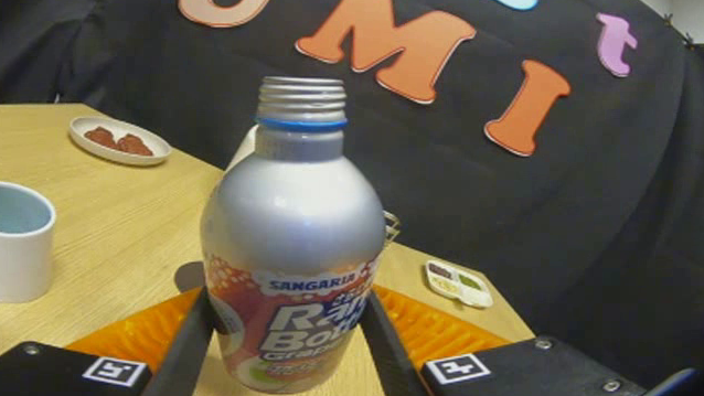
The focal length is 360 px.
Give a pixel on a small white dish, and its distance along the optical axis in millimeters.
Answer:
(118, 140), 622 millimeters

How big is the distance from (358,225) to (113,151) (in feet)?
1.989

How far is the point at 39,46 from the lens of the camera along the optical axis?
0.628 meters

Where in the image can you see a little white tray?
(458, 285)

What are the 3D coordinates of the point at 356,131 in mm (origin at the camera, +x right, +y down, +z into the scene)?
(15, -185, 861)

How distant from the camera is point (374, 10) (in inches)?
31.17

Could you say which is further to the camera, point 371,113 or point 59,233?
point 371,113

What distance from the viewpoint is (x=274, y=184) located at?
0.103 metres

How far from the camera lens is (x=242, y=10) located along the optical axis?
802mm

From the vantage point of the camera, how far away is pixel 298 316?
0.371 feet

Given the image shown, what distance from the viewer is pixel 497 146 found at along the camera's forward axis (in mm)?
848

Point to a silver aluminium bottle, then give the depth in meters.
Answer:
[291, 220], 0.100 meters

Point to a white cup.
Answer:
(1, 243)

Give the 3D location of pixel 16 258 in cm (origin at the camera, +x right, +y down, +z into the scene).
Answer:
(-20.2, 5.4, 14.3)

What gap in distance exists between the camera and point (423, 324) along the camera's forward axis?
0.398ft

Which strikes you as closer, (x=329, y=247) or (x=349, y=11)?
(x=329, y=247)

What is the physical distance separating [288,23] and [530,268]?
1.027 metres

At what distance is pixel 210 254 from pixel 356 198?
53mm

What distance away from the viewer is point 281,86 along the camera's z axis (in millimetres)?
98

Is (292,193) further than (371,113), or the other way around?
(371,113)

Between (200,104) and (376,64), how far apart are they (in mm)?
487
